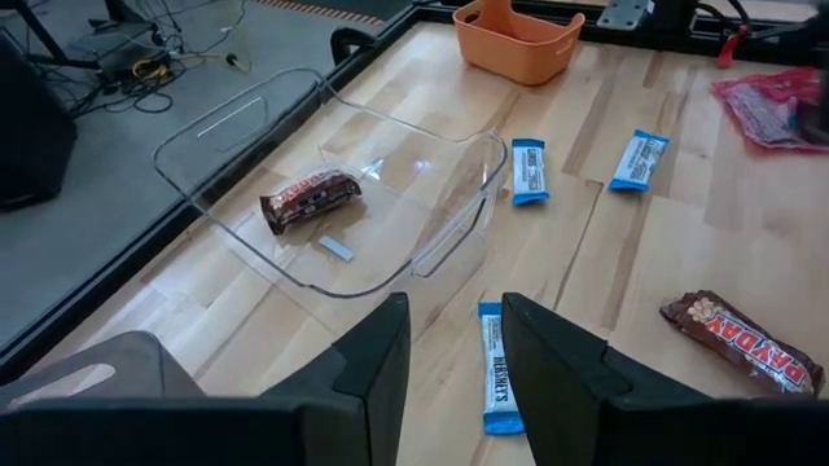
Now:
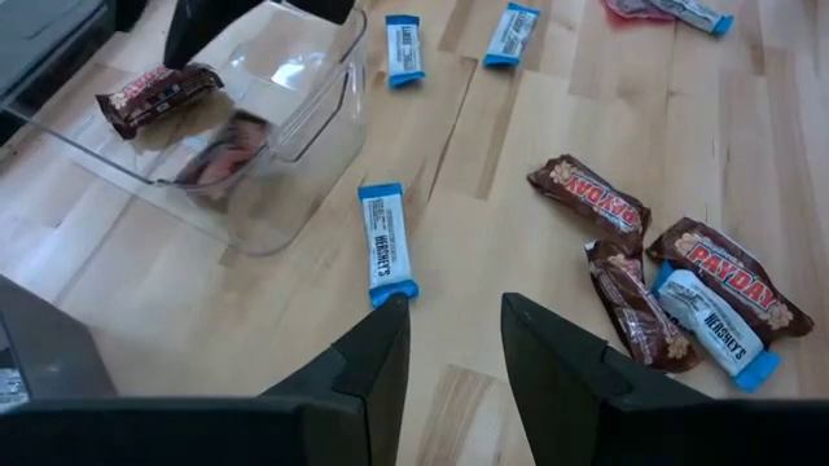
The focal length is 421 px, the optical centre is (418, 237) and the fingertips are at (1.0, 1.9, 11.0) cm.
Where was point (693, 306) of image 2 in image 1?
out of view
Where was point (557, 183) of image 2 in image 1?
[697, 321]
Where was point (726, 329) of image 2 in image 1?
out of view
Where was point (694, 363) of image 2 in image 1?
out of view
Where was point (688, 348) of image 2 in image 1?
out of view
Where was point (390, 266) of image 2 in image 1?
[508, 392]
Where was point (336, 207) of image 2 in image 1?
[453, 319]
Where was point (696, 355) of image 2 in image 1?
out of view
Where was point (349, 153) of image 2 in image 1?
[471, 267]
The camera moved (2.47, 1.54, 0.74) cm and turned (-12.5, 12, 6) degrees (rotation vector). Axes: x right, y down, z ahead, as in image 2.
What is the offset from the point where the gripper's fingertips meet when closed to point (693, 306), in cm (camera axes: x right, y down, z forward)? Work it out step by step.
In image 1: out of view, so can't triangulate
Depth ≈ 27.0 cm
Right of the camera ≈ 17.9 cm
Down from the camera ≈ 4.5 cm
From the fingertips = (right, down, depth) − fingertips = (17.9, 4.5, 27.0) − (1.0, 1.9, 11.0) = (16.9, 2.6, 16.0) cm
If I closed now, would that point be between the fingertips? no
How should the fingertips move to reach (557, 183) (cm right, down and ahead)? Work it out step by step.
In image 1: (697, 321)
Lens distortion: small, but the point shifts too little to triangulate reliably
Depth ≈ 32.0 cm
Right of the camera = (x − centre x) × depth / focal length = (557 − 418) × 32.0 / 421 = 10.6 cm
Down from the camera = (y − centre y) × depth / focal length = (183 − 237) × 32.0 / 421 = -4.1 cm
From the fingertips = (right, down, depth) − fingertips = (10.6, -4.1, 32.0) − (1.0, 1.9, 11.0) = (9.6, -6.0, 21.0) cm
If I closed now, would that point be between the fingertips? no
